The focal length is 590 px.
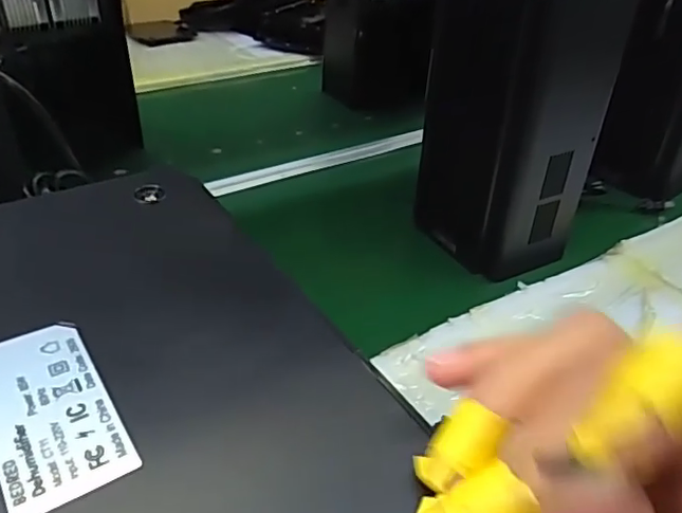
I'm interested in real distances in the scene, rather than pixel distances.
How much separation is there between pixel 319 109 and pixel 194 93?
0.821ft

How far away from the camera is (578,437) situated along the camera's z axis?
0.096 m

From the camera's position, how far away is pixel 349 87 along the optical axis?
1190mm

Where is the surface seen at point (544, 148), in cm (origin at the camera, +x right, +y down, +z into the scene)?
(23.3, -12.4, 67.5)

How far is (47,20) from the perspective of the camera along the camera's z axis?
86.8 centimetres

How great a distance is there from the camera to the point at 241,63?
53.37 inches

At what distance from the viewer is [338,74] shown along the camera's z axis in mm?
1210

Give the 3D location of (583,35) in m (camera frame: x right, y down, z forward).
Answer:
(0.245, -0.224, 0.597)

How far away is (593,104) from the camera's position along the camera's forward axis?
673 mm

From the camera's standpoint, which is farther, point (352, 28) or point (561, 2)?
point (352, 28)

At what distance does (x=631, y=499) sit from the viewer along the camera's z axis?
9.4cm

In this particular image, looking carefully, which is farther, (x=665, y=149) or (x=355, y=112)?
(x=355, y=112)

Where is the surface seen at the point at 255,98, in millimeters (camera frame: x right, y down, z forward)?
(-170, -314, 1210)

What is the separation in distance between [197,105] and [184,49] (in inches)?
12.70

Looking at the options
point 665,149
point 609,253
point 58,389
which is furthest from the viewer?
point 665,149

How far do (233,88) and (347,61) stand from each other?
247mm

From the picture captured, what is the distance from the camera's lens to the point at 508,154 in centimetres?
67.7

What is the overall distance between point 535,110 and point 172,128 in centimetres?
67.1

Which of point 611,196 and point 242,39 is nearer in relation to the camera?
point 611,196

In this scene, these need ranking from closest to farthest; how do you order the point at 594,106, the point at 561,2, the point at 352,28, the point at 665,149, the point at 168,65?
the point at 561,2
the point at 594,106
the point at 665,149
the point at 352,28
the point at 168,65

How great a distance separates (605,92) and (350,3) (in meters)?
0.599

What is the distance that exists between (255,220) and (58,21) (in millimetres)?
388

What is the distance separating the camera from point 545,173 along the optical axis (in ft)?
2.309
